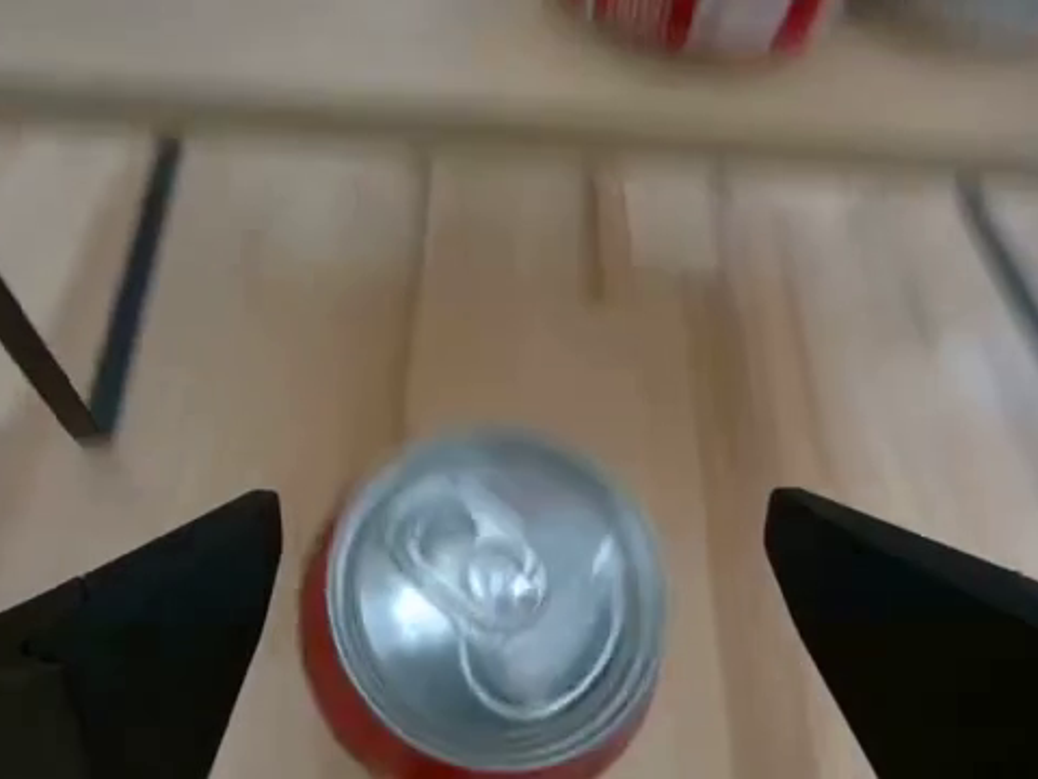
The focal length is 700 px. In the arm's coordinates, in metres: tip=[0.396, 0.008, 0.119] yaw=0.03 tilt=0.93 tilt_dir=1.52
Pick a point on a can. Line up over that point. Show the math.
Can: pixel (747, 31)
Going straight down, the gripper lands at: (459, 672)
Gap right in the picture: about 0.042 m
Gap up in the picture: about 0.091 m
Picture right, in the arm's axes = (cos(yaw), sin(yaw)) = (cos(0.03), sin(0.03)) = (1.000, 0.030)
Picture up, in the arm's axes = (-sin(yaw), cos(yaw)) = (-0.030, 1.000)
Move = gap right * picture right + gap up * picture up = 0.042 * (1.000, 0.030) + 0.091 * (-0.030, 1.000) = (0.039, 0.092) m
New position = tip + move = (0.396, 0.008) + (0.039, 0.092) = (0.435, 0.100) m
Distance to move = sqrt(0.039^2 + 0.092^2) = 0.100 m
Lined up already (within 0.02 m)? 0.100 >= 0.02, so no
